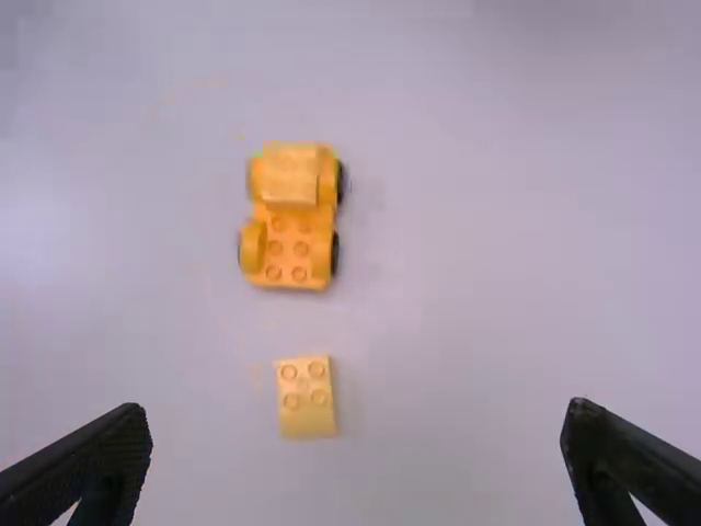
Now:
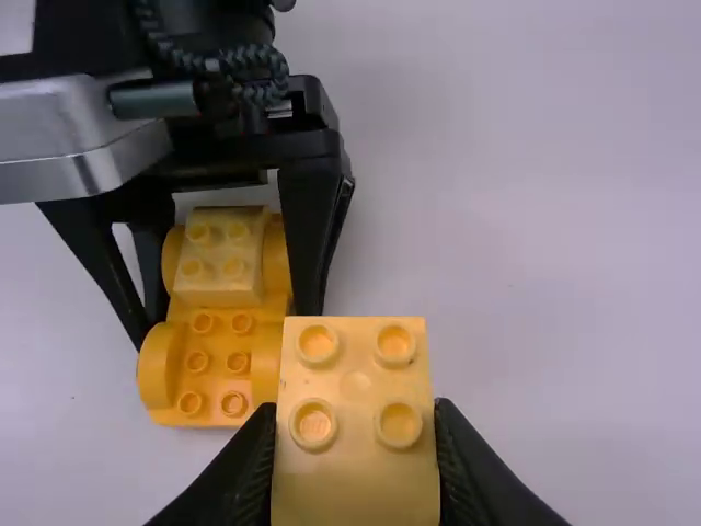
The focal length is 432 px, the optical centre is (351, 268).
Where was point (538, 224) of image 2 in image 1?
[510, 182]
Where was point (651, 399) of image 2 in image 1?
[553, 311]
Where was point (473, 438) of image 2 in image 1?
on the gripper
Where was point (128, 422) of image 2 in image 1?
[214, 281]
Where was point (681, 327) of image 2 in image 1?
[589, 268]
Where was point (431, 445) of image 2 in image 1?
moved
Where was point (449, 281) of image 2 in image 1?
[437, 215]
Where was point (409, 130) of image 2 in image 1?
[428, 94]
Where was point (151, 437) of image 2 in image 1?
[229, 293]
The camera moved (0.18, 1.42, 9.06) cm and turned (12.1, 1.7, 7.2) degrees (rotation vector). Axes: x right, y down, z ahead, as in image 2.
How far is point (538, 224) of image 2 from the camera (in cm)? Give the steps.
Match in image 1: (510, 182)
Lens distortion: small
With the camera's turn undone = (510, 182) rotated by (-12.1, -1.7, -7.2) degrees = (486, 257)
Disparity in x = 486 - 538 = -52 px
Pixels from centre = 486 - 351 = 135 px
Depth = (focal length · move right - pixels from centre · move ahead) / disparity = (432 · 0.18 - 135 · 9.06) / (-52) = (77.76 - 1223.1) / (-52) = -1145.34 / (-52) = 22.0 cm
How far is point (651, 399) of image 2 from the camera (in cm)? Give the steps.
Match in image 1: (553, 311)
Lens distortion: small
With the camera's turn undone = (553, 311) rotated by (-12.1, -1.7, -7.2) degrees = (555, 379)
Disparity in x = 555 - 651 = -96 px
Pixels from centre = 555 - 351 = 204 px
Depth = (focal length · move right - pixels from centre · move ahead) / disparity = (432 · 0.18 - 204 · 9.06) / (-96) = (77.76 - 1848.24) / (-96) = -1770.48 / (-96) = 18.4 cm
